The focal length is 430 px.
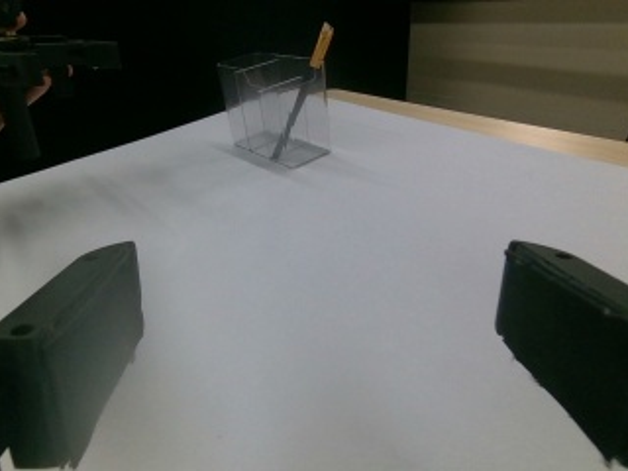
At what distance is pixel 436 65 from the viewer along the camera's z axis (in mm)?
1616

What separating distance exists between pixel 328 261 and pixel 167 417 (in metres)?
0.15

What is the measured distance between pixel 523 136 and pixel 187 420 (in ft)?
1.54

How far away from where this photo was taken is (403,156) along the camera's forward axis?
45.6cm

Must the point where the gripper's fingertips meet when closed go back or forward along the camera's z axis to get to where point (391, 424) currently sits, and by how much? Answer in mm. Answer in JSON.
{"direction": "forward", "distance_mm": 94}

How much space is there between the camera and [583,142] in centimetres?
47.7

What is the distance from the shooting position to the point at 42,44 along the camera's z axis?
1.197ft

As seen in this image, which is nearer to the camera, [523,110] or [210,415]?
[210,415]

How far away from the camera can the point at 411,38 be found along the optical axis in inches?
64.18

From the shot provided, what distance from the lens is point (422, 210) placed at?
365 mm

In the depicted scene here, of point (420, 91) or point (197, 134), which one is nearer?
point (197, 134)

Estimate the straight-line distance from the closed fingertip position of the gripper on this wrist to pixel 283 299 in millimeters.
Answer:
181

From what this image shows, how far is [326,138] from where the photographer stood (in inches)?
18.62

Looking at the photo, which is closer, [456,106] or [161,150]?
[161,150]

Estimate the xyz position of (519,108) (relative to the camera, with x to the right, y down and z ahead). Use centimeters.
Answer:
(69.0, -42.9, 149.3)

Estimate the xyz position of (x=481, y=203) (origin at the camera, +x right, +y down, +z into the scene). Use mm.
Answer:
(138, -27, 364)

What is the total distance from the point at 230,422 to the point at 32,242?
0.999 feet

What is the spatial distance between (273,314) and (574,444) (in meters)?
0.17

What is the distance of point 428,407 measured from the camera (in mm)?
212

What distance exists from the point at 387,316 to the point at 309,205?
0.516 ft

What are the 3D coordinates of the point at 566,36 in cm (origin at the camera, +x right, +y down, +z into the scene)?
(74.1, -58.9, 131.0)

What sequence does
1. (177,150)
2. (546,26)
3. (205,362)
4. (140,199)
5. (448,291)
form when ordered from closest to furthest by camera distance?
(205,362) → (448,291) → (140,199) → (177,150) → (546,26)

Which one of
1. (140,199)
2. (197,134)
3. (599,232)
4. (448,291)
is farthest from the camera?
(197,134)

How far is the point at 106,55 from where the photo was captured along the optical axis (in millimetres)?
388

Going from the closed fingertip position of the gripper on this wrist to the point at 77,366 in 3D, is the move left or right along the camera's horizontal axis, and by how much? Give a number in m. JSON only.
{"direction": "left", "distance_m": 0.038}

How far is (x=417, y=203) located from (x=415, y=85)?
1483 mm

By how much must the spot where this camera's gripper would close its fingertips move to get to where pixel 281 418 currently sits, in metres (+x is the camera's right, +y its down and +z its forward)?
(-0.017, 0.086, 0.101)
